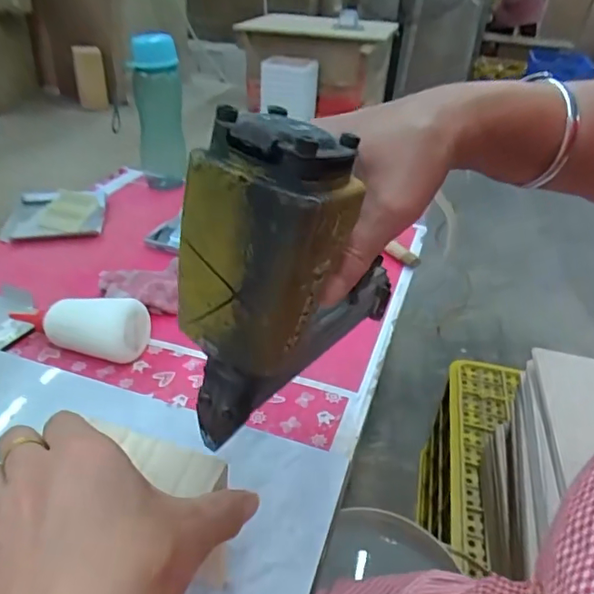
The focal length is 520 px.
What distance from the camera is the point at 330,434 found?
0.469 metres

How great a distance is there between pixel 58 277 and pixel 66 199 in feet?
0.616

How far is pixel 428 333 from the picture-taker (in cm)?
168.6

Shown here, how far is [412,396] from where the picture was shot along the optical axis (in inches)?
58.67

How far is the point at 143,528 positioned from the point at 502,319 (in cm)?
188.4

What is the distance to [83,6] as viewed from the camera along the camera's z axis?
1.216 meters

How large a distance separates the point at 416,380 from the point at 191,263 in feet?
4.609

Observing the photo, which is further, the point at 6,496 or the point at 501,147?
the point at 501,147

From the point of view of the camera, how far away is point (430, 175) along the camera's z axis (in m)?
0.261

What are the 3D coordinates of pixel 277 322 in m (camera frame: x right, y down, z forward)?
(-0.008, 0.011, 0.213)

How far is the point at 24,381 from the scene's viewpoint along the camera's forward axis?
18.82 inches

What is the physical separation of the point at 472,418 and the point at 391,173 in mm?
873

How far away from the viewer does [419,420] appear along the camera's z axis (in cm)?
142.2

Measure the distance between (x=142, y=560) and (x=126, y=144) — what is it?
3.401 ft

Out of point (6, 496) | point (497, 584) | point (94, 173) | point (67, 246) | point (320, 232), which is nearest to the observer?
point (320, 232)

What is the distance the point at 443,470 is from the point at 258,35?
1.063 meters

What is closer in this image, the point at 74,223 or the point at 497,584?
the point at 497,584

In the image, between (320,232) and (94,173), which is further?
(94,173)

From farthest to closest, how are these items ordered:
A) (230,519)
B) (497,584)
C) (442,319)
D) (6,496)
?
1. (442,319)
2. (497,584)
3. (230,519)
4. (6,496)

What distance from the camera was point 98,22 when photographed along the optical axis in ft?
4.139

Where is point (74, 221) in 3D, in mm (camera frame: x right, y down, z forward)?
(-338, -115, 787)

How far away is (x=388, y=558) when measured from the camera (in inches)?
28.49

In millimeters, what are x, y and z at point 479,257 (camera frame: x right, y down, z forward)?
(682, -148, 1946)
